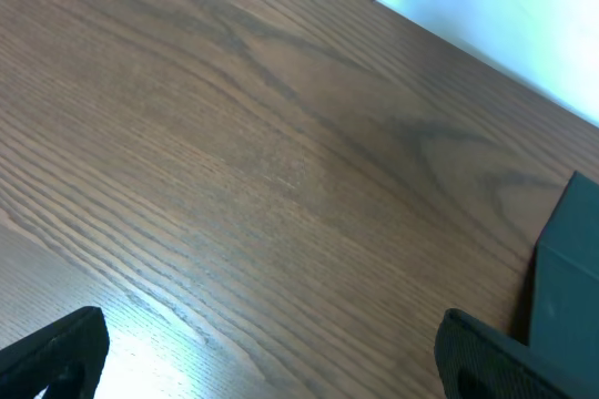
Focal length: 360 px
1. Check whether the container at pixel x=577, y=278 sits less than 30 in away from the jaw tips. Reply YES or NO.
YES
